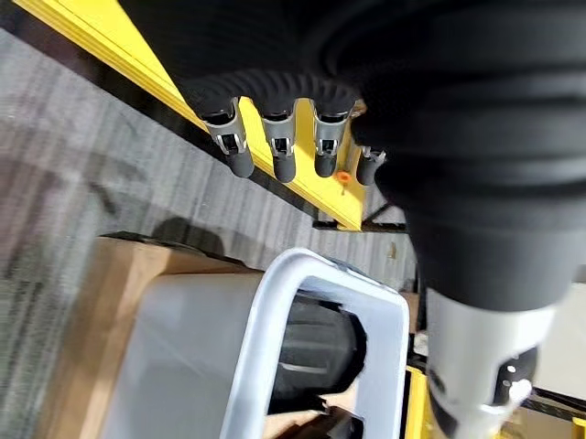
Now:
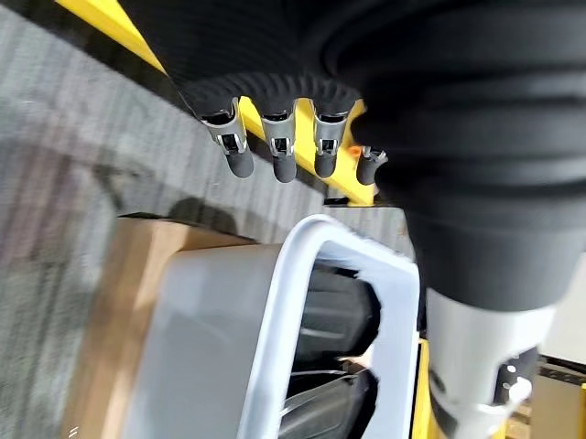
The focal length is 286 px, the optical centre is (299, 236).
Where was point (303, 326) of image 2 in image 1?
[283, 361]
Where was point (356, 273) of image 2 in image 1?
[340, 305]
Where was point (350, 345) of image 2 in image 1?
[333, 379]
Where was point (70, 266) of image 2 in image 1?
[46, 286]
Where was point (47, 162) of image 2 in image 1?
[27, 178]
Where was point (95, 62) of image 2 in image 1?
[83, 80]
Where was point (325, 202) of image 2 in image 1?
[315, 224]
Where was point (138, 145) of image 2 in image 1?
[125, 164]
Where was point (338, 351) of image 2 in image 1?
[321, 387]
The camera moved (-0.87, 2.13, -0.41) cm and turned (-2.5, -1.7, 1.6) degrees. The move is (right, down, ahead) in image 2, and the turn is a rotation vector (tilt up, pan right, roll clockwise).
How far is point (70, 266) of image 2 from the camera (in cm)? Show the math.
In image 1: (46, 286)
Lens distortion: small
Without the rotation = (46, 286) rotated by (2.5, 1.7, -1.6) degrees = (64, 279)
Disparity in y = 279 − 266 = 13 px
Pixels from centre = 279 − 236 = 43 px
Depth = (focal length × move down − pixels from centre × move ahead) / disparity = (286 × 2.13 − 43 × (-0.41)) / 13 = (609.18 − (-17.63)) / 13 = 626.81 / 13 = 48.2 cm
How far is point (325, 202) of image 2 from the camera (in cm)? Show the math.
In image 1: (315, 224)
Lens distortion: small
Without the rotation = (315, 224) rotated by (2.5, 1.7, -1.6) degrees = (323, 211)
Disparity in y = 211 − 202 = 9 px, too small to triangulate
Estimated depth ≈ 114.9 cm
